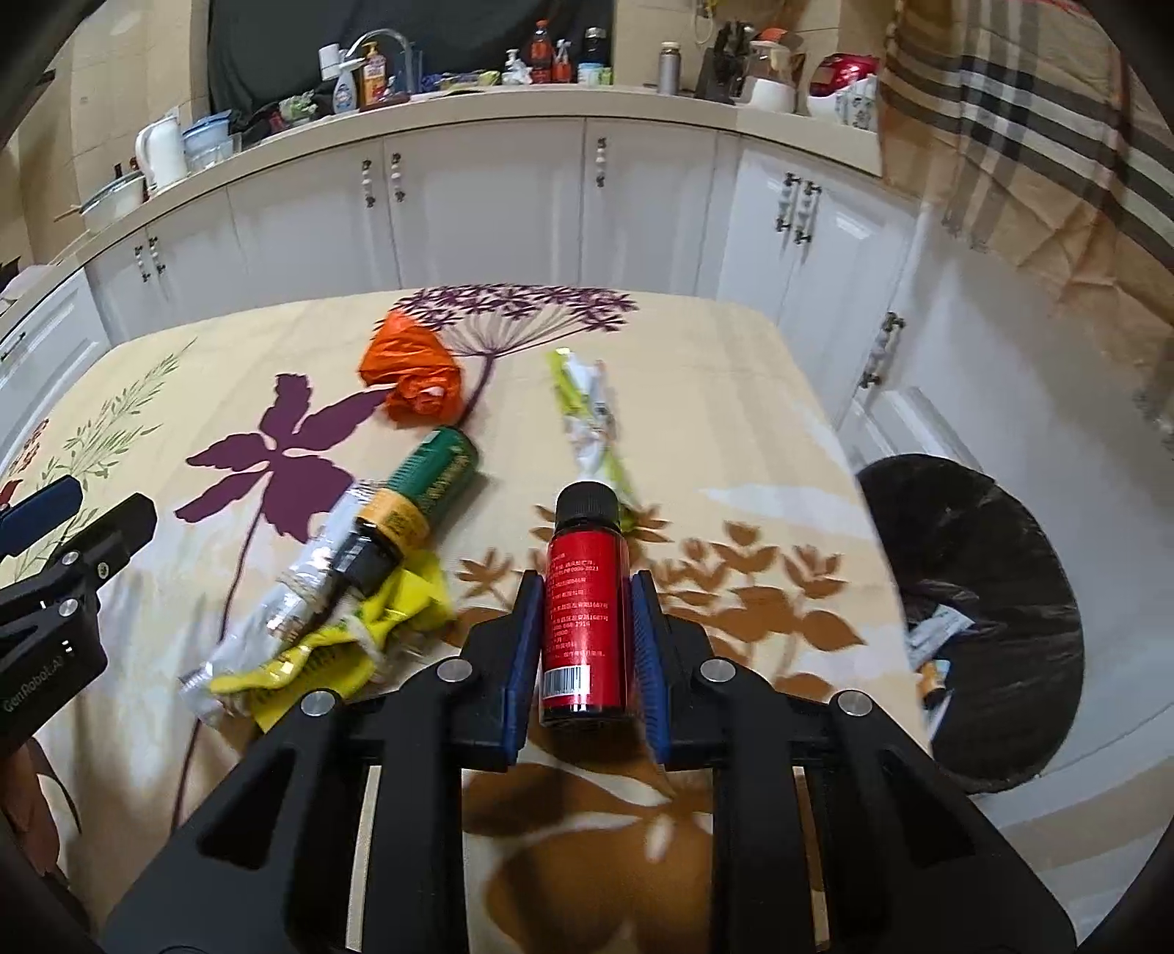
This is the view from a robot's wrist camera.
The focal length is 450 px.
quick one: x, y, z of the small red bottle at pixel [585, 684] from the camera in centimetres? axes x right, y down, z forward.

-0.1, 4.7, 9.2

